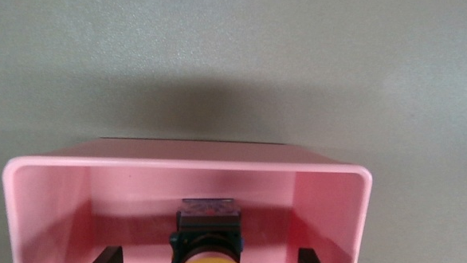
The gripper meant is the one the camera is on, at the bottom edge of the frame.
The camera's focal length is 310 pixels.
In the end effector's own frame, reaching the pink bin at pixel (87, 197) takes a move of 7.4 cm left, 2.8 cm up and 1.7 cm forward.
